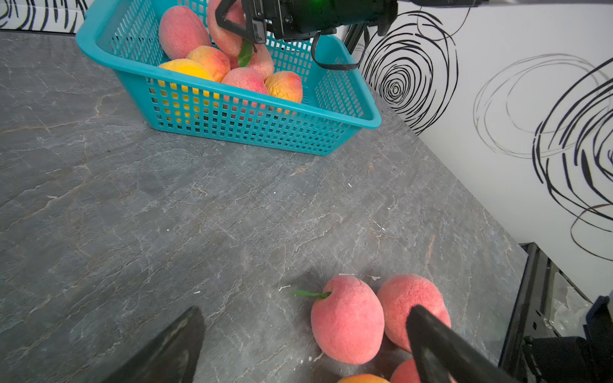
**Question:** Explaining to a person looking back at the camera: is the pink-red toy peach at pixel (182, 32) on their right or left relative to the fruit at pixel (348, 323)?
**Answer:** right

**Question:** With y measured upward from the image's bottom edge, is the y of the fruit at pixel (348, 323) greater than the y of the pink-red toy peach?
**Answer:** no

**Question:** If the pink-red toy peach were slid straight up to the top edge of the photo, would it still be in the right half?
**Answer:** no

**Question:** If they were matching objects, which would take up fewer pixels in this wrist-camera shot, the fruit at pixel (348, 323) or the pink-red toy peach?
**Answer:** the pink-red toy peach

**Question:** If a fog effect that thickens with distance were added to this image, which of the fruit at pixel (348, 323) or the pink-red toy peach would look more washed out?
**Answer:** the pink-red toy peach

